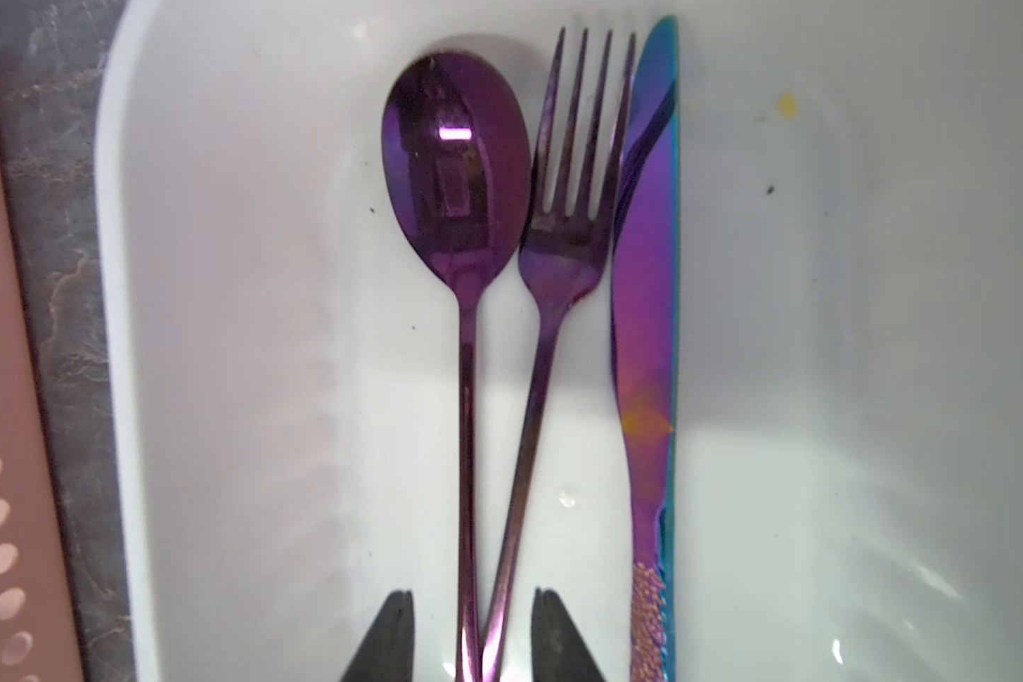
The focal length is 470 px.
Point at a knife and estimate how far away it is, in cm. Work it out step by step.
Position in the image: (648, 185)
Edge pixels: (617, 398), (675, 399)
Apparent size = sqrt((675 - 617)^2 + (399 - 398)^2) = 58 px
Actual size ≈ 1.4 cm
Distance = focal length * actual size / apparent size = 470 * 1.4 / 58 = 11.3 cm
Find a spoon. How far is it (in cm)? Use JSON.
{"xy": [456, 136], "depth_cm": 10.6}
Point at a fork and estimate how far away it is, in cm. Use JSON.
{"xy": [564, 247], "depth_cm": 12.1}
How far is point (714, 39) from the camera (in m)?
0.117
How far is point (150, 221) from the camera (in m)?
0.092
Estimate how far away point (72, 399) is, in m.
0.178
